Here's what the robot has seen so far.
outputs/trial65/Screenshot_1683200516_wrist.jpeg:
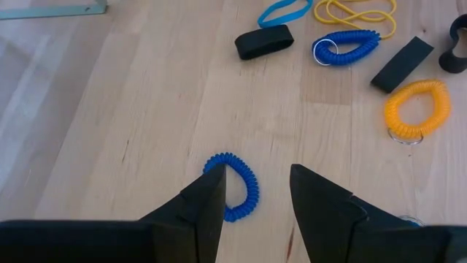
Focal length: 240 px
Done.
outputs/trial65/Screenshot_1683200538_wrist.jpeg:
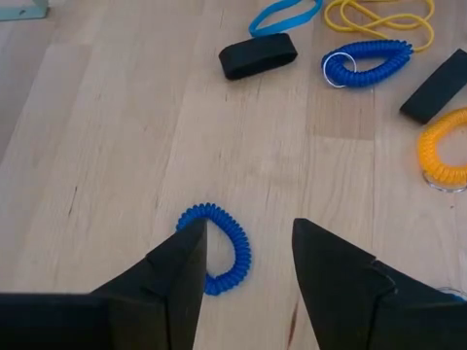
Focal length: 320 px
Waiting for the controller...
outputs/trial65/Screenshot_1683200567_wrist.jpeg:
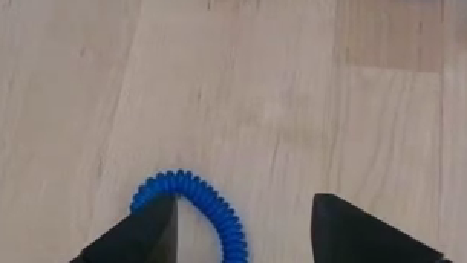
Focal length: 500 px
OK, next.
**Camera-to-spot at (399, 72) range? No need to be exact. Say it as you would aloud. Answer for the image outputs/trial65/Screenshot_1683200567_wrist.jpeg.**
Twenty-two centimetres.

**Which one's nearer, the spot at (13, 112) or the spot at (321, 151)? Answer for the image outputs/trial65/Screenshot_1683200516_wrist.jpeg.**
The spot at (321, 151).

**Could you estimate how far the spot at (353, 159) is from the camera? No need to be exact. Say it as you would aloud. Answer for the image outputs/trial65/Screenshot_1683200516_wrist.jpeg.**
Twenty centimetres.

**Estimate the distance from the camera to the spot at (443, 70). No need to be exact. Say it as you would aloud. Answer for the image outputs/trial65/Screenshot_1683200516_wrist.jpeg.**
Twenty-one centimetres.

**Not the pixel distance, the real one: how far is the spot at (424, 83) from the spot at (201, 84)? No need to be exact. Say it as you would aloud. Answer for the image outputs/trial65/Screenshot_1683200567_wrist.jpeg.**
Ten centimetres.

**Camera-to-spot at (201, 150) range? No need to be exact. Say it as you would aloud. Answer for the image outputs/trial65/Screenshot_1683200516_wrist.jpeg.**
Twenty-two centimetres.

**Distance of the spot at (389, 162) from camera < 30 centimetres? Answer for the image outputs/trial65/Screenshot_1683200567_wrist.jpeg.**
Yes.

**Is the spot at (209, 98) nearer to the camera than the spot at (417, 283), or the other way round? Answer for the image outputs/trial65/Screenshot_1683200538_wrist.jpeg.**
The spot at (417, 283).

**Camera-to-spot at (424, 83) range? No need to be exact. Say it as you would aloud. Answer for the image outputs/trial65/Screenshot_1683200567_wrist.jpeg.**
Twenty-two centimetres.

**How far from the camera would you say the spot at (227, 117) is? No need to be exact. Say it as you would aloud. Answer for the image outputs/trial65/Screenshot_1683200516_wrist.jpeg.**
Twenty-three centimetres.

